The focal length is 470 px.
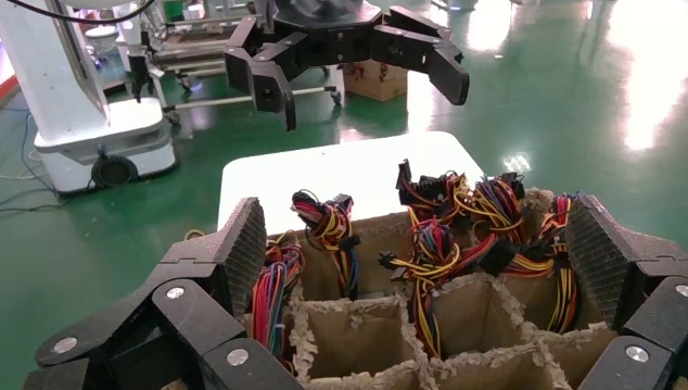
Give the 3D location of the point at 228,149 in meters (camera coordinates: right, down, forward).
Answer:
(-0.686, -0.275, 2.900)

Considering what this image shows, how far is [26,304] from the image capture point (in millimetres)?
1942

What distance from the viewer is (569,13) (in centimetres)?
486.1

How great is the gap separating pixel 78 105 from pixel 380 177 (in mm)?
1883

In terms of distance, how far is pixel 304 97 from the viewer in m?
3.48

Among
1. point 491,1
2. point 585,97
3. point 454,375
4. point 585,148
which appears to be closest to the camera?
point 454,375

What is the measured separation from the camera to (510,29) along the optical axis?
4.53m

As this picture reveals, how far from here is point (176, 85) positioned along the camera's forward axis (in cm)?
378.5

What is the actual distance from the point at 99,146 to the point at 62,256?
57.3 cm

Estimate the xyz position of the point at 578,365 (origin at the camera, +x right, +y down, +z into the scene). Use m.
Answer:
(0.193, 0.140, 0.376)

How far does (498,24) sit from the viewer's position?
15.396 ft

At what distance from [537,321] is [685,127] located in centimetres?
299.1

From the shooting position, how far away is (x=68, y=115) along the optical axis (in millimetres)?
2343

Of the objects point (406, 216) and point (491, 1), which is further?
point (491, 1)

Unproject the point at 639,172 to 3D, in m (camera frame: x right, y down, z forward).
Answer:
(1.565, -0.120, 2.369)

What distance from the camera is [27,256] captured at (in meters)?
2.19

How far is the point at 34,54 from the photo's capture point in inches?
85.16

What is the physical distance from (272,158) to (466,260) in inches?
31.13

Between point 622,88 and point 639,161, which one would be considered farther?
point 622,88

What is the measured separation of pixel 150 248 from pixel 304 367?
1982 millimetres

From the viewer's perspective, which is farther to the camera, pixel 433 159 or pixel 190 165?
pixel 190 165

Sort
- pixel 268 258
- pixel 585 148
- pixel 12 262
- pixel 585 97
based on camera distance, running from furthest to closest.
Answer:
pixel 585 97 → pixel 585 148 → pixel 12 262 → pixel 268 258

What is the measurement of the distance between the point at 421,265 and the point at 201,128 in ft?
9.71
